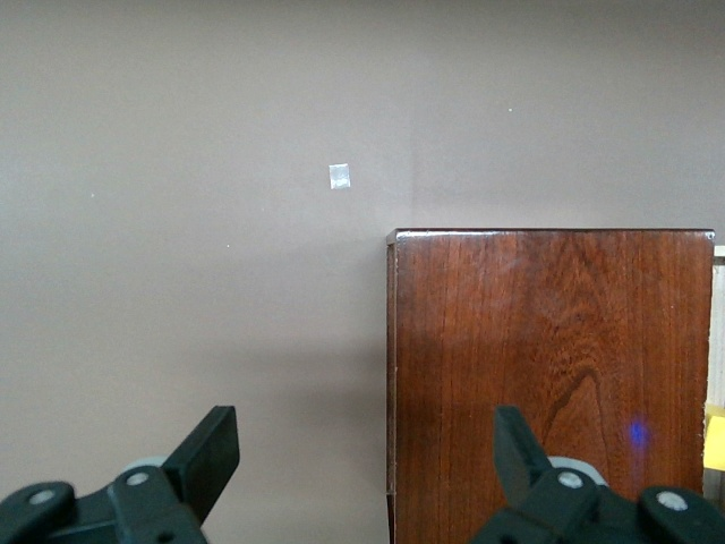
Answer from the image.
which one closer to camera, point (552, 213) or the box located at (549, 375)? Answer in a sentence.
Comparing how far point (552, 213) and the box located at (549, 375) are from the camera, the nearer is the box located at (549, 375).
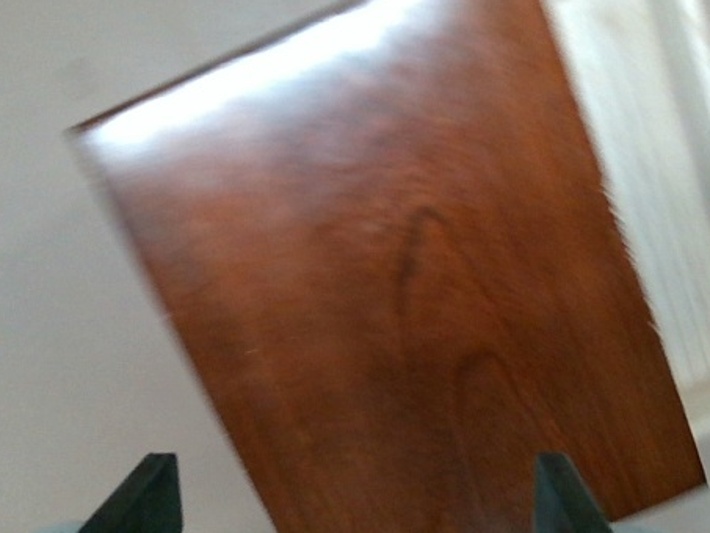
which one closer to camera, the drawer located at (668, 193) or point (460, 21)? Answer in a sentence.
Comparing how far the drawer located at (668, 193) and point (460, 21) are from the camera, the nearer is point (460, 21).
